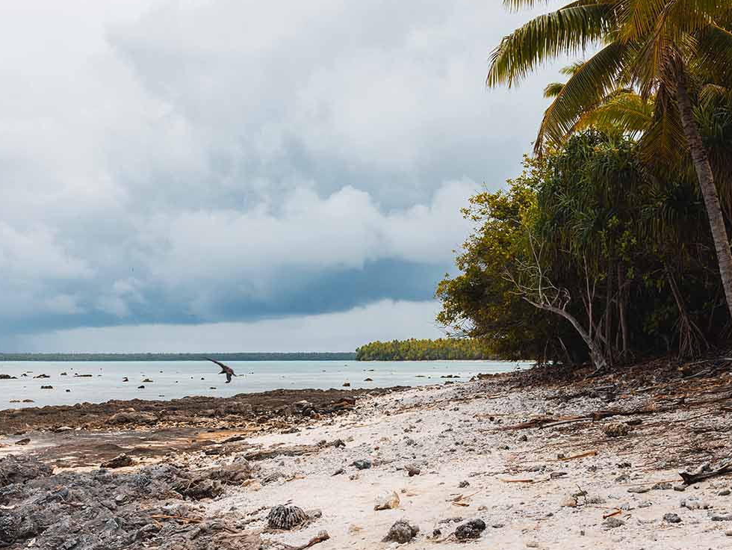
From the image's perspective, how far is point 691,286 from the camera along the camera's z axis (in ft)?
67.3

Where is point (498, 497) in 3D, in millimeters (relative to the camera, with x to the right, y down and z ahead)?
(1358, 2273, 7735)

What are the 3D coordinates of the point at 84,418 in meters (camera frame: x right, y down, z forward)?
(-8.85, 4.60, 25.82)

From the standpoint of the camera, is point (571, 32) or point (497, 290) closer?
point (571, 32)

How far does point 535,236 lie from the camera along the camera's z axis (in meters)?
21.4

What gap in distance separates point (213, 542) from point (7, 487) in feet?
18.7

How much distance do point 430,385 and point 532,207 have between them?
16885mm

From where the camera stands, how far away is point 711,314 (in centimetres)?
1975

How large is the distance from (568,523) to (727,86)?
1139cm

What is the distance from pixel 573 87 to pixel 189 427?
48.8ft

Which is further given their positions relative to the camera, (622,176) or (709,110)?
(622,176)

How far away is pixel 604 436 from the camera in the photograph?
10701mm

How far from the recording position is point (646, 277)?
20.2 m

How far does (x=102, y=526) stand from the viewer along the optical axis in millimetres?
8034

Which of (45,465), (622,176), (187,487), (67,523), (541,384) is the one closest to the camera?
(67,523)

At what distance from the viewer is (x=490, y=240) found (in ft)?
87.3

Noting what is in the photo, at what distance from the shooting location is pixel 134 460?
15.1m

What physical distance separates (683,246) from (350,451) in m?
9.75

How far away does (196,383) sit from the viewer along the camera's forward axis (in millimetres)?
57604

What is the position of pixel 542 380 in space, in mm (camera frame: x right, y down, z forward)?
(6033, 3606, 25753)

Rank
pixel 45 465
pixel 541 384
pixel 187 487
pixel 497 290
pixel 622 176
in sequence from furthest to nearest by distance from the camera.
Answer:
1. pixel 497 290
2. pixel 541 384
3. pixel 622 176
4. pixel 45 465
5. pixel 187 487

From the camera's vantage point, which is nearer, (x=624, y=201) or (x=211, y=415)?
(x=624, y=201)

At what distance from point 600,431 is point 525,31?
7.41 m
